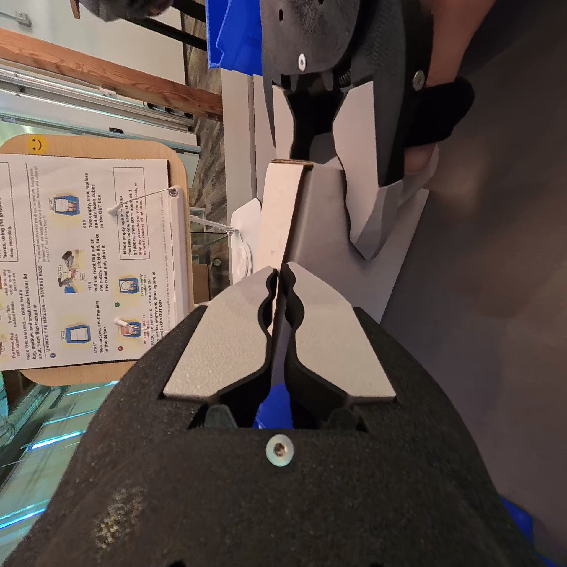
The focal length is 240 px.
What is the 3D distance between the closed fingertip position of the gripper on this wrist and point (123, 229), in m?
0.30

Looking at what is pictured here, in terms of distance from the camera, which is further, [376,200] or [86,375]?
[86,375]

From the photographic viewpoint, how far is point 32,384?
4.29 m

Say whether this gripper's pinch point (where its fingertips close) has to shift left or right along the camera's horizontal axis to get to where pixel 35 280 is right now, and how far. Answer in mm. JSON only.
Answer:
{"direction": "left", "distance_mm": 330}

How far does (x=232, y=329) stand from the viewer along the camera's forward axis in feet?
0.28

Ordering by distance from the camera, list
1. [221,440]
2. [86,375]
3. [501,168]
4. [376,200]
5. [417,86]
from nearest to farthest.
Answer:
[221,440] → [417,86] → [376,200] → [501,168] → [86,375]

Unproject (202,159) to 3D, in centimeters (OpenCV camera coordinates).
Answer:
(-129.2, -198.4, 379.2)

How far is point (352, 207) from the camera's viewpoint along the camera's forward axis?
0.429 feet

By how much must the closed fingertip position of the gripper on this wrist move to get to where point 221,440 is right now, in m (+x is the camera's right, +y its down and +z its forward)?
(-0.012, 0.042, -0.093)

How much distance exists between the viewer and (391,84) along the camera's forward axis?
8.7 centimetres

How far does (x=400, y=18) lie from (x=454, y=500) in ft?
0.42

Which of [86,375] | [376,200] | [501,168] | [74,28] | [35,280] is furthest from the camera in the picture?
[74,28]

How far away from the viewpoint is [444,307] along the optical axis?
0.17 m

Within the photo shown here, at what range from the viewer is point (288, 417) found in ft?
0.69

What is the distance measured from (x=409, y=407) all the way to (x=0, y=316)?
47.9 cm

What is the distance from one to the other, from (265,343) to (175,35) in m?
2.11

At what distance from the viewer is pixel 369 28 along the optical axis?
85 mm

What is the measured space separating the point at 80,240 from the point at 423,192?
407mm

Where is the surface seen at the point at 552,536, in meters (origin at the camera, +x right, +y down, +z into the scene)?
(0.144, 0.135, 0.127)

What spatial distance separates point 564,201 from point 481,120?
0.07 metres

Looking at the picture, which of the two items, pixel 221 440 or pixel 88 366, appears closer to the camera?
pixel 221 440

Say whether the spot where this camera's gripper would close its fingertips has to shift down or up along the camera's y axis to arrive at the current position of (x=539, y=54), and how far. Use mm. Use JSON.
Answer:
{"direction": "up", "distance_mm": 108}

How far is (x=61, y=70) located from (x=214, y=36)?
292.9 centimetres

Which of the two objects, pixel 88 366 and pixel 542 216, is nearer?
pixel 542 216

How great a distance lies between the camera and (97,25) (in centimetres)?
350.5

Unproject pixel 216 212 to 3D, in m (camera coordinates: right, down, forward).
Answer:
(-0.929, -0.986, 3.290)

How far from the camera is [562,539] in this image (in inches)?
4.87
